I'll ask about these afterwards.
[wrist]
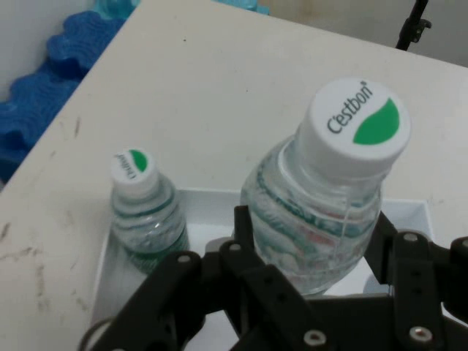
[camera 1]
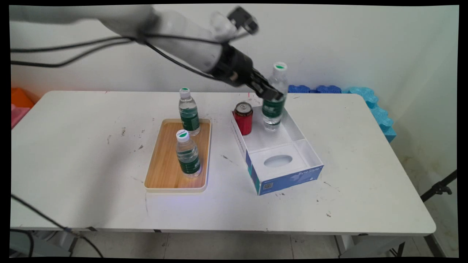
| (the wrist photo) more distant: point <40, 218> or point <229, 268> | point <40, 218> |
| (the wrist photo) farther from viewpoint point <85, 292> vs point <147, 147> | point <147, 147> |
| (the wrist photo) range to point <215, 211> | 17.6 inches |
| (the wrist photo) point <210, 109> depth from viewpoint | 22.0 inches |
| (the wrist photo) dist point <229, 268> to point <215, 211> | 12.5 inches |
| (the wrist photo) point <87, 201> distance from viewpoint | 19.3 inches |
